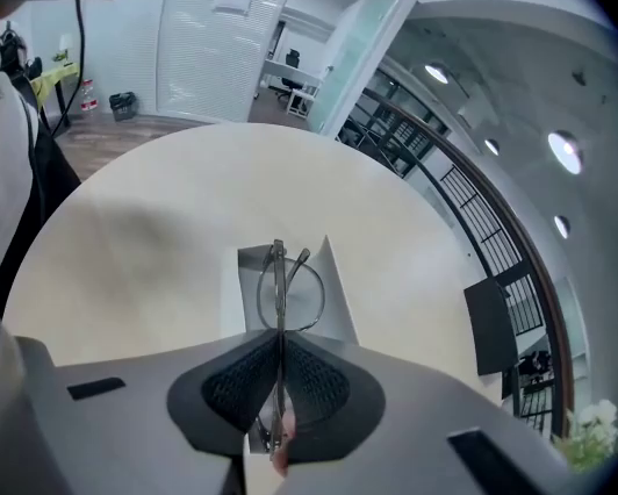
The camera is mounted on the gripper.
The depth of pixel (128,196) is thirteen centimetres.
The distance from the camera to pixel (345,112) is one hundred seventy-two centimetres.
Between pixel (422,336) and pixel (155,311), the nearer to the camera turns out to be pixel (155,311).
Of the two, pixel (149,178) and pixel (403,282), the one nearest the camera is pixel (149,178).
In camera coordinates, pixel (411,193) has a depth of fifty centimetres.
